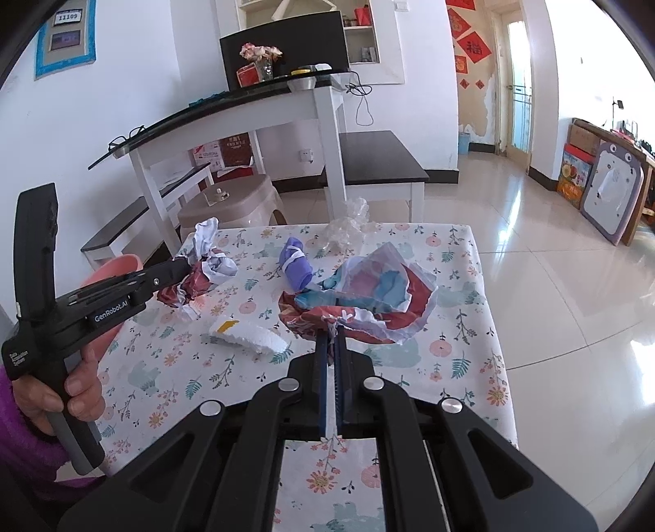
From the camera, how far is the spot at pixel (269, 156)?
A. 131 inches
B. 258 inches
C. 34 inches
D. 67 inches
D
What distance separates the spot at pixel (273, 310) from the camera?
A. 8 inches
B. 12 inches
B
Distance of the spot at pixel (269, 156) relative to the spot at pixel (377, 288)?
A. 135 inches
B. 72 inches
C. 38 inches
B
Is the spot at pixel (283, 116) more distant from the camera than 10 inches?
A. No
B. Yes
B
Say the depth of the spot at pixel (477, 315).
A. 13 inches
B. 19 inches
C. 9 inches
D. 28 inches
C
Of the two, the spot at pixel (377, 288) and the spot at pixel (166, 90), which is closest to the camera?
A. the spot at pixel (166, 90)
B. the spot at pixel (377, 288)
B
